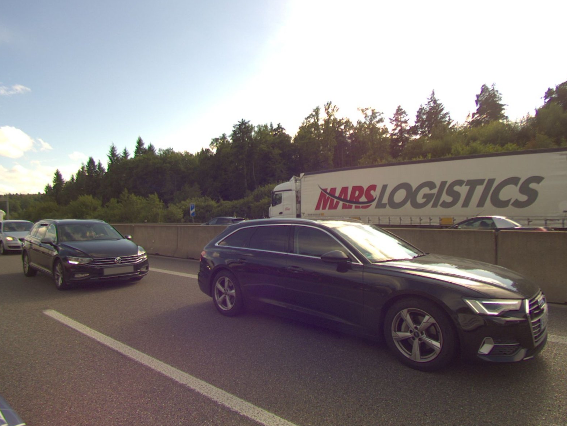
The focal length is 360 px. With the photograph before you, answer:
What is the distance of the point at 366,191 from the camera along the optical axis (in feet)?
65.5

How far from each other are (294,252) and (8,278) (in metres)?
8.72

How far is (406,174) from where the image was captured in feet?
60.8

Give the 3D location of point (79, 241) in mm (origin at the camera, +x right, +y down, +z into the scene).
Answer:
(-5786, 794, 10148)

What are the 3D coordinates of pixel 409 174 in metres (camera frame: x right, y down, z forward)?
(6.37, -1.89, 18.46)

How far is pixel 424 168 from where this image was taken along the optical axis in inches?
708

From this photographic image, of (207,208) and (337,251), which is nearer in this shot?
(337,251)

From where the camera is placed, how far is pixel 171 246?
45.3 ft

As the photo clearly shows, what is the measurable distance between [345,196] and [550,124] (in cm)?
4361

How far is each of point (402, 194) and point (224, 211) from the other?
39.5 metres

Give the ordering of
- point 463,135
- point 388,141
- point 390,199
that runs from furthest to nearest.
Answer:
point 388,141 → point 463,135 → point 390,199

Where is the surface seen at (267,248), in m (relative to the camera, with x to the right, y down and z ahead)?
(-0.23, 0.49, 5.09)

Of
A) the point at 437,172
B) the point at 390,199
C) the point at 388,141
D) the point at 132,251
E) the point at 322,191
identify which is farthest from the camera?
the point at 388,141

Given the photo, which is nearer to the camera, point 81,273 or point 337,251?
point 337,251

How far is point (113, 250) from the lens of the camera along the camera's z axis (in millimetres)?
7539

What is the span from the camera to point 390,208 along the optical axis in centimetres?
1907

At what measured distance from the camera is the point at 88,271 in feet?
23.6

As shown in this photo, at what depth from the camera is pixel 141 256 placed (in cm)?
835

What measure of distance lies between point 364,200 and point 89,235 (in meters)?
14.6

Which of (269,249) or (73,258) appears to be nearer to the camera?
(269,249)

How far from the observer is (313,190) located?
22273mm

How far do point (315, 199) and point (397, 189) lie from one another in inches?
202

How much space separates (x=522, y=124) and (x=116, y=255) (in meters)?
57.1
